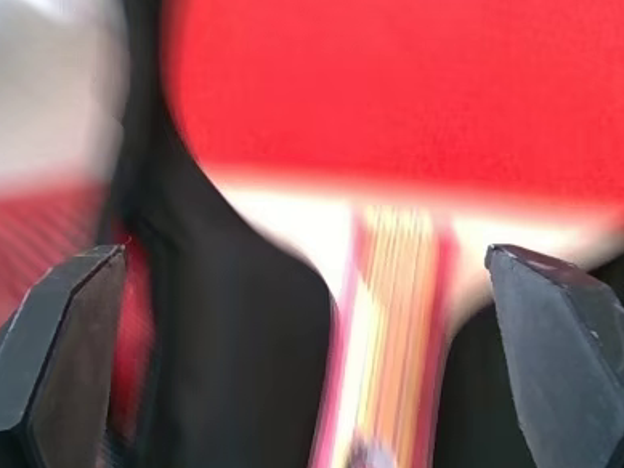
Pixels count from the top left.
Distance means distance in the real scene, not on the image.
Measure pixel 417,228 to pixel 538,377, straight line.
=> That's roughly 69mm.
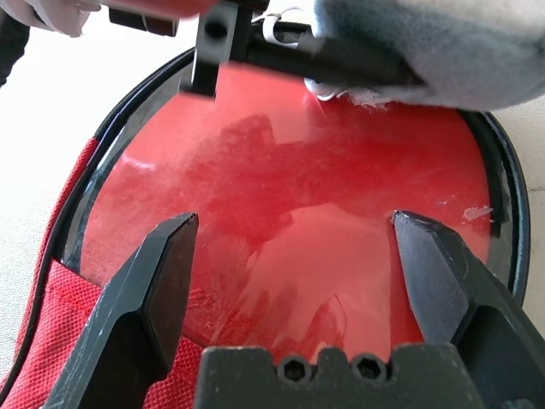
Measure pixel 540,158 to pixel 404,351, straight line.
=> That's roughly 140mm.
